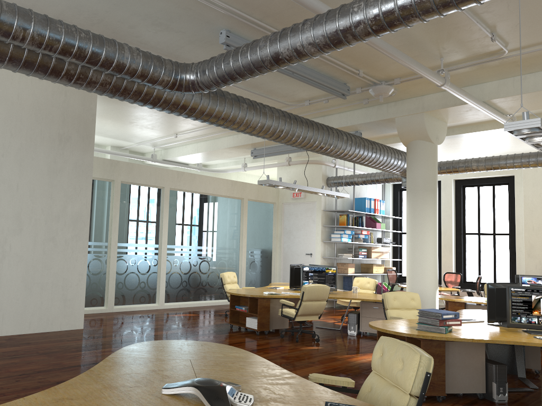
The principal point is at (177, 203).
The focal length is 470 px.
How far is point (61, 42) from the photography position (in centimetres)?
443

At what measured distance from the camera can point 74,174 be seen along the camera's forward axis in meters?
8.57

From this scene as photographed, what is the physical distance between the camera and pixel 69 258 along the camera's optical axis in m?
8.43

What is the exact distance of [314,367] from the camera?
6.47 m

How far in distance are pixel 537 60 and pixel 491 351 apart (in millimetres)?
4188

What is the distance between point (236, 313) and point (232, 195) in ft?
15.3

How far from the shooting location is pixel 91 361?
6.28 m

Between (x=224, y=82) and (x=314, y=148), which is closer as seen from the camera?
(x=224, y=82)

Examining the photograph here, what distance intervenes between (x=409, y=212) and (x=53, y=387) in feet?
25.6

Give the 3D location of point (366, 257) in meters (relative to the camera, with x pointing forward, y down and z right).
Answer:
(13.86, 1.60, 5.57)

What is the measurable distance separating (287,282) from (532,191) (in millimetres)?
6919

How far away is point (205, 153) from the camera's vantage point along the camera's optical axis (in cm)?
1287

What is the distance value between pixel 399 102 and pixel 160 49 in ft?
15.5

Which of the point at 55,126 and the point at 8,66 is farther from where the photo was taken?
the point at 55,126

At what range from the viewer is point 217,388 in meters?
2.62

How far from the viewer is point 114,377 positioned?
3.01 metres

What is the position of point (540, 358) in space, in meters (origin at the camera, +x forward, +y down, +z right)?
(6.62, 2.20, 5.12)

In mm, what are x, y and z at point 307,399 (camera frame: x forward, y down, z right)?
(2746, 1150, 764)

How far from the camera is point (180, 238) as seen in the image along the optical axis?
12.2 meters

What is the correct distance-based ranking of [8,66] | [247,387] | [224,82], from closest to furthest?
[247,387] < [8,66] < [224,82]

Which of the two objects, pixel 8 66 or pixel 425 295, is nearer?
pixel 8 66

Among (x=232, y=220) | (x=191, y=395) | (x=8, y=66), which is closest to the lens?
(x=191, y=395)

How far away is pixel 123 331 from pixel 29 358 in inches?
96.5
